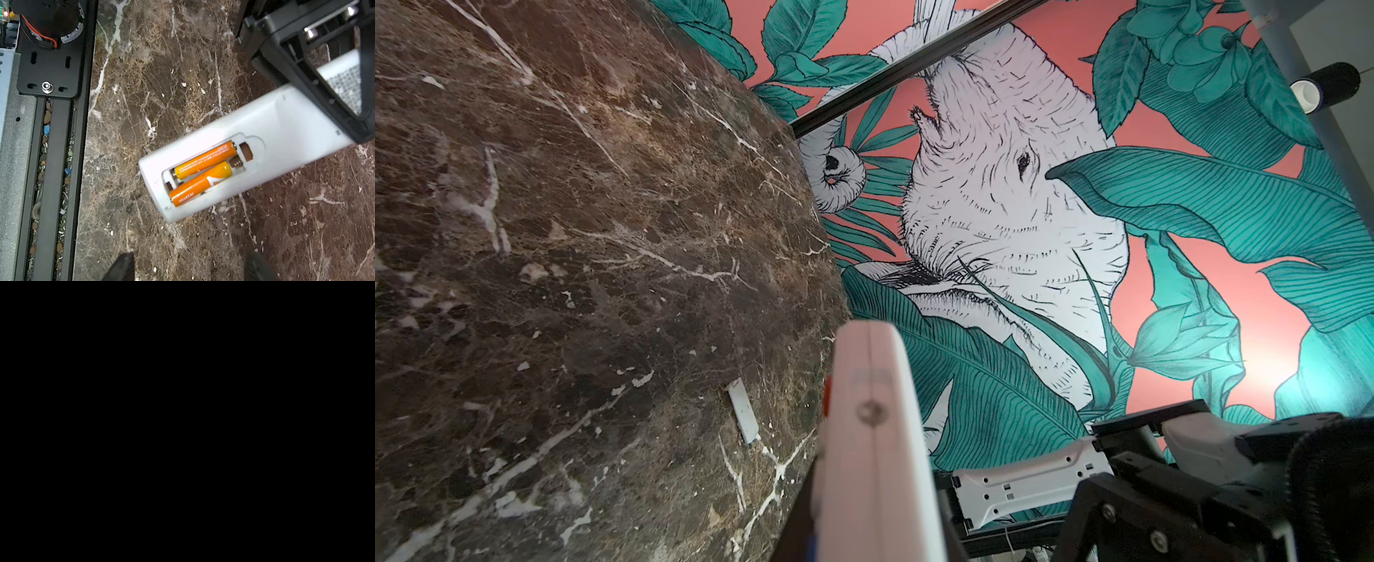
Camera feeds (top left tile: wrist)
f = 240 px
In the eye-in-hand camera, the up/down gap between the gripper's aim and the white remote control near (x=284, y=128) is 2 cm up.
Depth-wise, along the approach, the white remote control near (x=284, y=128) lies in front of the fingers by 7 cm.
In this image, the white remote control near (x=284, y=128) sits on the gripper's right.
